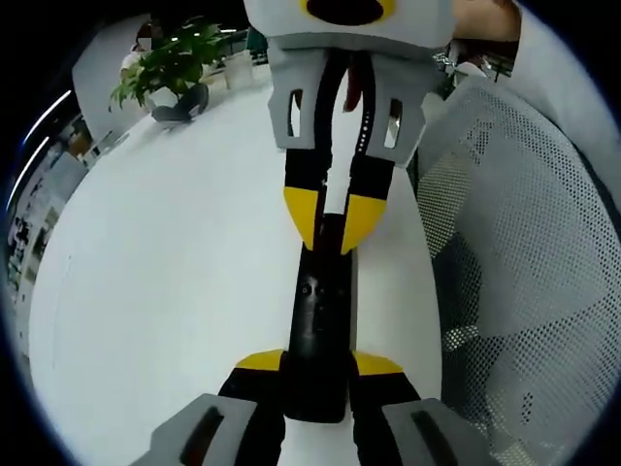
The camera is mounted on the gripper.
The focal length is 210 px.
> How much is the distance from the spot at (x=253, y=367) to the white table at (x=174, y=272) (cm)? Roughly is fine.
13
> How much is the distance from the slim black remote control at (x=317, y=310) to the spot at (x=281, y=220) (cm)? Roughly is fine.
9
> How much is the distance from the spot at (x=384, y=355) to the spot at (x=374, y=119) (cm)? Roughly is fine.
15
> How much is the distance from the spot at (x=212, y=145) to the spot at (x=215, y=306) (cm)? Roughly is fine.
27
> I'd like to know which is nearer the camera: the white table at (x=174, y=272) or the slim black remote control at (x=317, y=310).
slim black remote control
